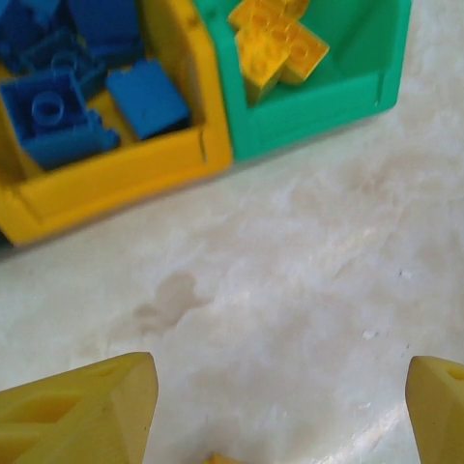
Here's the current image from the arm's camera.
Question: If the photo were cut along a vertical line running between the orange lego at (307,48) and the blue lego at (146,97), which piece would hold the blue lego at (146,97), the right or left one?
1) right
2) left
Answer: 2

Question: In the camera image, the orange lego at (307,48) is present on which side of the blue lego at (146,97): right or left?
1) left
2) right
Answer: 2

